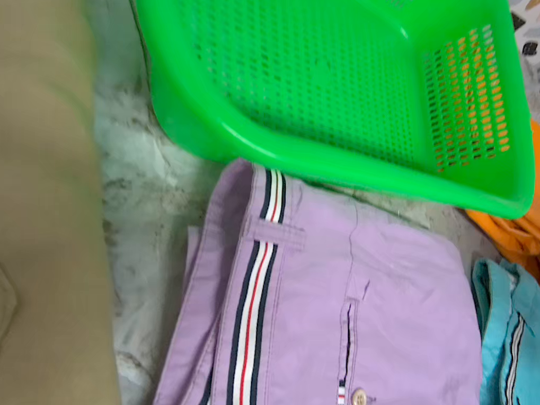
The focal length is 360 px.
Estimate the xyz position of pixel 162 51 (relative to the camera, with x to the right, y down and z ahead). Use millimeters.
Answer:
(-40, -52, 137)

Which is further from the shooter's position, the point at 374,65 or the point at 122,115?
the point at 374,65

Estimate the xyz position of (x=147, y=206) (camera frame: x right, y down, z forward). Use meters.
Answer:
(-0.074, 0.003, 0.214)

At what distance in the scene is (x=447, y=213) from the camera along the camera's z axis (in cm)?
42.0

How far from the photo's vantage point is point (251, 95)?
272 mm

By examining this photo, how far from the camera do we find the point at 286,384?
21.7 cm

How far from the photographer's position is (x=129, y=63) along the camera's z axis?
22.7 centimetres

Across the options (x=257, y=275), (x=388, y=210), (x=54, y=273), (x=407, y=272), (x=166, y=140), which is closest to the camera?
(x=54, y=273)

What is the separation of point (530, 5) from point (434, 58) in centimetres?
43.7

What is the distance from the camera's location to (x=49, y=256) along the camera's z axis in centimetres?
14.9

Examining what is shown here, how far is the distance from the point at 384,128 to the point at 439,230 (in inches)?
5.19

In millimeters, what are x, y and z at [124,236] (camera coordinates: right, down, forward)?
(-83, 19, 203)

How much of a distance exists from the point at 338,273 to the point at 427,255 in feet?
0.361

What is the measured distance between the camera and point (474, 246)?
446mm

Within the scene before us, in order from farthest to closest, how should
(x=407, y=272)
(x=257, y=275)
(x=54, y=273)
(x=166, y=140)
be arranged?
(x=407, y=272) > (x=166, y=140) > (x=257, y=275) > (x=54, y=273)

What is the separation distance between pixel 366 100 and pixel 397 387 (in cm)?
24.4

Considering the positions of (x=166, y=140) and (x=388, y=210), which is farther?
(x=388, y=210)

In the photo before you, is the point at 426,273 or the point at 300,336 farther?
the point at 426,273

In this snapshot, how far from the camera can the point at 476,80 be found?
1.217 ft

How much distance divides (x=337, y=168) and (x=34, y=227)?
13.7cm

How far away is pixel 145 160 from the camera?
0.720 feet

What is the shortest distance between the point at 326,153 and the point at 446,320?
22.1cm

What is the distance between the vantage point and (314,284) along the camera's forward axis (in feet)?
0.778
